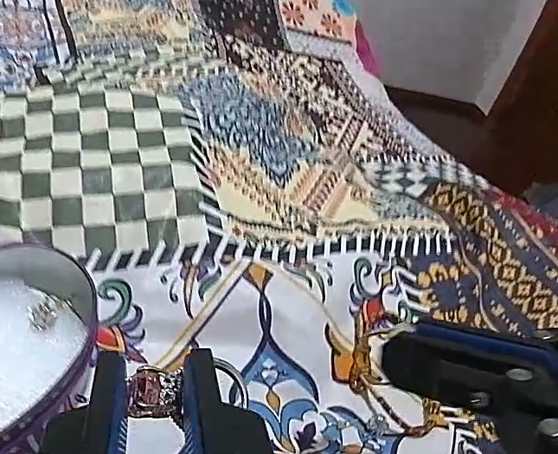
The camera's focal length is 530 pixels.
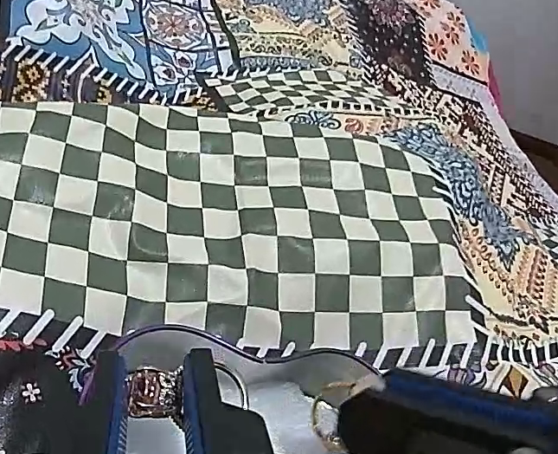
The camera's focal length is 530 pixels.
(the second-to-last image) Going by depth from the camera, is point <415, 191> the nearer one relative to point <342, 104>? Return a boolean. True
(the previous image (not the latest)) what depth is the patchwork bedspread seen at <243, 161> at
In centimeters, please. 30.4 cm
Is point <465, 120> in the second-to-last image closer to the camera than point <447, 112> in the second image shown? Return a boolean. False
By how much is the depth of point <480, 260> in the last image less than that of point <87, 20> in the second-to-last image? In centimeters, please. 25.3 cm
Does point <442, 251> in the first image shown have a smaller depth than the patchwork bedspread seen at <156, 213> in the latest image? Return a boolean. False
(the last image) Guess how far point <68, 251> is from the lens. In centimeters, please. 17.3 cm
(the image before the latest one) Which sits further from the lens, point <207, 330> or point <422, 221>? Point <422, 221>
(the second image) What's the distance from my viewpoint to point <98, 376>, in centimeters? 10.1 cm
